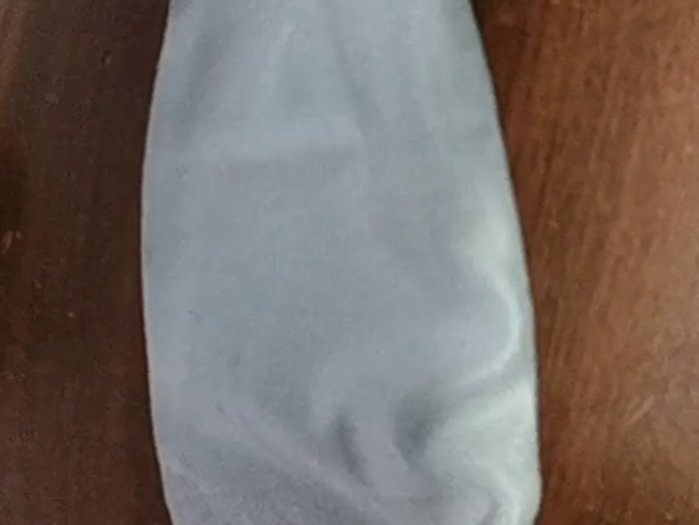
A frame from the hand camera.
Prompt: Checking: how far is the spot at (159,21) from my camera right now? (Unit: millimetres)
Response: Estimated at 126 mm.

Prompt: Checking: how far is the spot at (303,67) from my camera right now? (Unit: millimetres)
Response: Estimated at 109 mm.

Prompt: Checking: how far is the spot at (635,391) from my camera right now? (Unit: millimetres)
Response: Estimated at 90 mm.

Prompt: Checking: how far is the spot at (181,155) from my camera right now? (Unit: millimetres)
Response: Estimated at 119 mm.

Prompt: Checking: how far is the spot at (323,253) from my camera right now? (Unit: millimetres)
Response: Estimated at 106 mm.

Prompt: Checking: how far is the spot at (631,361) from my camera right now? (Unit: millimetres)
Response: Estimated at 90 mm.

